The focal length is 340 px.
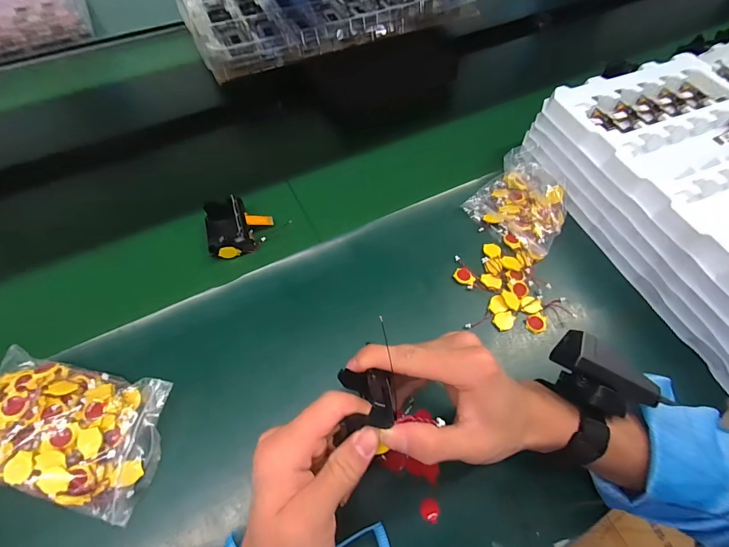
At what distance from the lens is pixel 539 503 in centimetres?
28.4

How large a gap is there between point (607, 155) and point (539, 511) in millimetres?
365

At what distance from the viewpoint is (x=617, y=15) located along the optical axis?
111.3cm

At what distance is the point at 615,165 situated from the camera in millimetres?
374

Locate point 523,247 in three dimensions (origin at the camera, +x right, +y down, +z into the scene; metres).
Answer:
(0.189, -0.031, 0.406)

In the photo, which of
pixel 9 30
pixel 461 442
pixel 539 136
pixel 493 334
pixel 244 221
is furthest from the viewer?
pixel 9 30

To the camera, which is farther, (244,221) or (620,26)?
(620,26)

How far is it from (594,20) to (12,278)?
5.526 ft

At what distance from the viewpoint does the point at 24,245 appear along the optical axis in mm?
513

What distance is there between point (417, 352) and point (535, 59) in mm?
1435

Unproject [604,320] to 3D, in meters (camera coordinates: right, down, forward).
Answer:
(0.306, 0.060, 0.434)

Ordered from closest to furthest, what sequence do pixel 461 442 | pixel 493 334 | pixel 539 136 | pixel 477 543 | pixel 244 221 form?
pixel 461 442
pixel 477 543
pixel 493 334
pixel 244 221
pixel 539 136

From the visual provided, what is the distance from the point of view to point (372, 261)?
0.399 m

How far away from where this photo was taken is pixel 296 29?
0.571 m

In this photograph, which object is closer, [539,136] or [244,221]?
[244,221]

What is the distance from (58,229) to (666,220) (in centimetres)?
81.8

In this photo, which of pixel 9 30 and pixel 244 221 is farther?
pixel 9 30

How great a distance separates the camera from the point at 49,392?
29.8 centimetres

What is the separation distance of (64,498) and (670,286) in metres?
0.588

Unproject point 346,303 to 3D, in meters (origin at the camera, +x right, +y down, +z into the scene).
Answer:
(-0.021, 0.034, 0.384)

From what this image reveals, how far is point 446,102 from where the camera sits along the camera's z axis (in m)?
0.658

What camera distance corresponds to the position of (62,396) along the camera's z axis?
0.300 m

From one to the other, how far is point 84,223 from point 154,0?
706 millimetres
